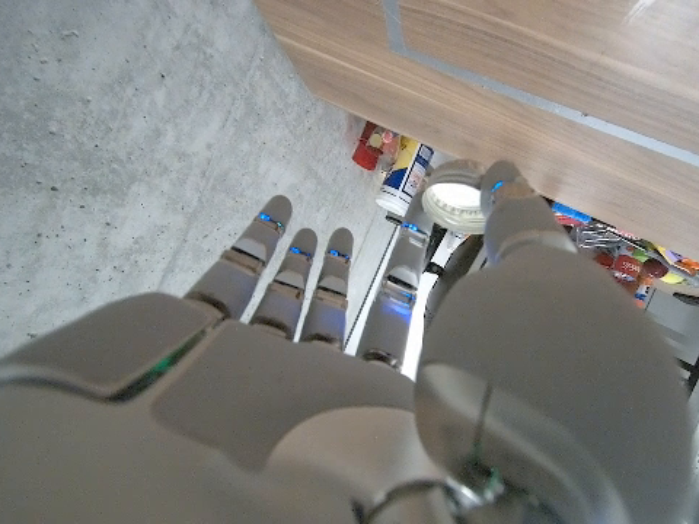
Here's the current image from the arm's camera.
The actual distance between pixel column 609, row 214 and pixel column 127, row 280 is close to 76cm.
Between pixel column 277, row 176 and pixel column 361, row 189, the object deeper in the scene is pixel column 361, row 189.
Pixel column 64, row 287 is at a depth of 42cm.
